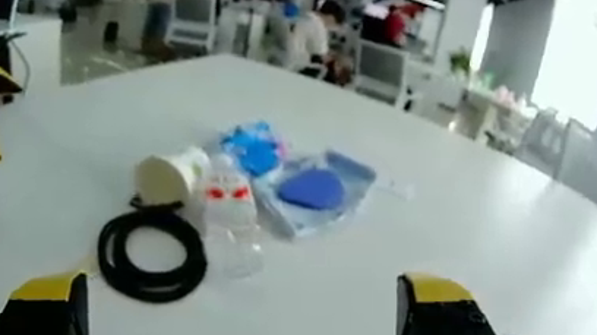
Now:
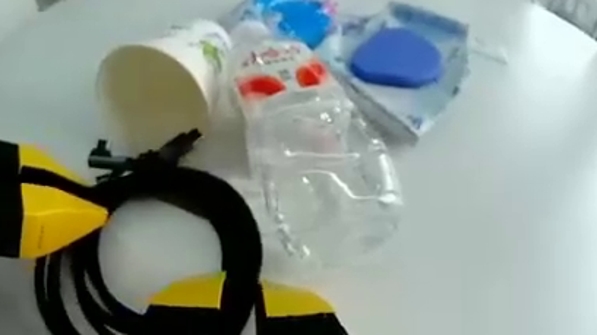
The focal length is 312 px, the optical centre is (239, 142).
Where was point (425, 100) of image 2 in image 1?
[315, 216]
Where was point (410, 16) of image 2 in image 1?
[336, 162]
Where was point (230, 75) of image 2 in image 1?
[204, 183]
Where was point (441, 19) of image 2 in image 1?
[358, 166]
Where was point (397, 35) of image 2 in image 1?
[320, 175]
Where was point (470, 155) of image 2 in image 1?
[334, 252]
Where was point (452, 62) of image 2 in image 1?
[351, 197]
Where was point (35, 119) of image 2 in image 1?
[81, 170]
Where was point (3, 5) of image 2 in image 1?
[33, 41]
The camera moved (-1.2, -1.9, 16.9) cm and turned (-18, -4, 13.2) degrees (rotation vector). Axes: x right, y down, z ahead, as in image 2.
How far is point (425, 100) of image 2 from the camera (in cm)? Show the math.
Same point in image 1: (315, 216)
Lens distortion: too large to triangulate
Depth ≈ 20.1 cm
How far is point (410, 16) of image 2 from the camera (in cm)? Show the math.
Same point in image 1: (336, 162)
Lens distortion: too large to triangulate
Depth ≈ 28.6 cm
